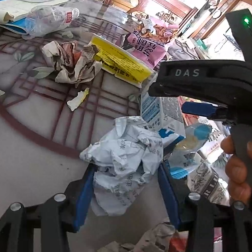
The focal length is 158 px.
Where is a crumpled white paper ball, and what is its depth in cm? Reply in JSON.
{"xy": [124, 156], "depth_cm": 10.2}
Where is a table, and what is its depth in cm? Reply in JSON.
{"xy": [1, 161], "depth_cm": 11.6}
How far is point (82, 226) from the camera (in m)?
0.126
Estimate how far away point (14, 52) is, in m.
0.186
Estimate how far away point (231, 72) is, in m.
0.077
